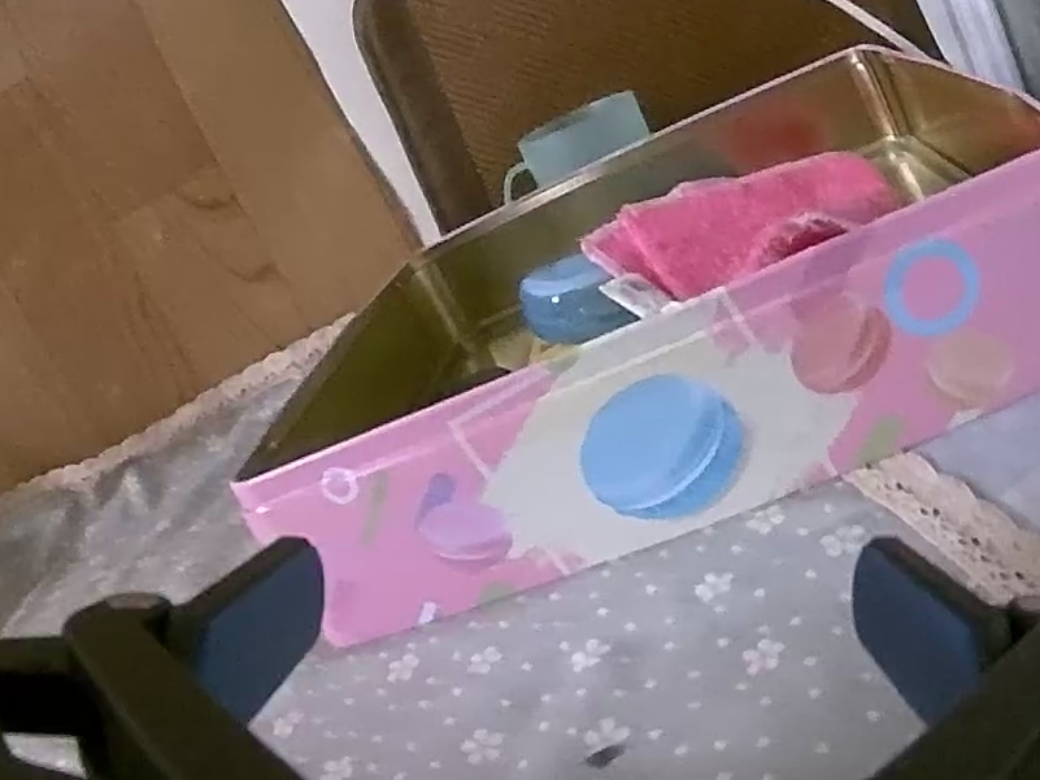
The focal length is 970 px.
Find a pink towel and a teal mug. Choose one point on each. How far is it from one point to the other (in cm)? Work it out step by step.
Pink towel: at (703, 236), depth ≈ 42.0 cm
Teal mug: at (594, 131), depth ≈ 58.7 cm
Gap across the image ≈ 9.1 cm
Depth gap = 58.7 - 42.0 = 16.7 cm
Distance = √(gap across the image² + depth gap²) = √(9.1² + 16.7²) = 19.0 cm
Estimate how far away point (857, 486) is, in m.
0.27
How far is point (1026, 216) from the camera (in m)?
0.25
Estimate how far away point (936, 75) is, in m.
0.41
